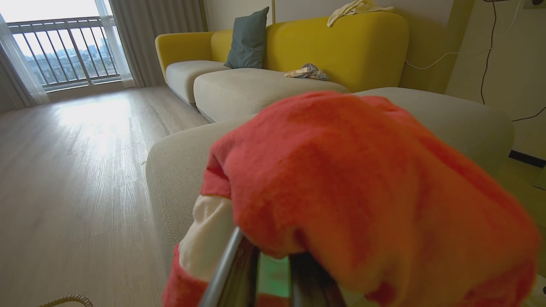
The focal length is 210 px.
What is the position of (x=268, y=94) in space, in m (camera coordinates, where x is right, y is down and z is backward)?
(-0.016, -0.242, -0.877)

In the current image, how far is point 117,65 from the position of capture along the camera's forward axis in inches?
110.83

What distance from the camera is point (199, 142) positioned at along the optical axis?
0.51m

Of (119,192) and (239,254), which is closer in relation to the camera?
(239,254)

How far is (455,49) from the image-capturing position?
976mm

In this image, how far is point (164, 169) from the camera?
44.6 cm

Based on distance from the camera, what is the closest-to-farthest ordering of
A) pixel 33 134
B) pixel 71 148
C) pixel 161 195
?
pixel 161 195 < pixel 71 148 < pixel 33 134

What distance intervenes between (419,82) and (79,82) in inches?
146.81

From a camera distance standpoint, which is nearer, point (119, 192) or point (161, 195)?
point (161, 195)

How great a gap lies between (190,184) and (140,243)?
1.626ft

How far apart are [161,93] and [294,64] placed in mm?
1848

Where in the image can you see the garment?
(362, 183)

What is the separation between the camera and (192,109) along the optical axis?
1903 mm

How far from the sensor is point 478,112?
1.937 ft

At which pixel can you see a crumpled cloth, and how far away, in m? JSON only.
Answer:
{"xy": [307, 71], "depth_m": 1.112}

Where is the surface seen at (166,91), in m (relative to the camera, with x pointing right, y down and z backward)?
(-1.314, -0.769, -2.598)

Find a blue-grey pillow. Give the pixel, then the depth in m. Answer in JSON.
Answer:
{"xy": [250, 40], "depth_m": 1.583}

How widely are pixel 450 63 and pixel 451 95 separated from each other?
0.526 feet

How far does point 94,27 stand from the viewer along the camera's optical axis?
258.8 centimetres

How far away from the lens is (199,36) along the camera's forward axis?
242.4 cm
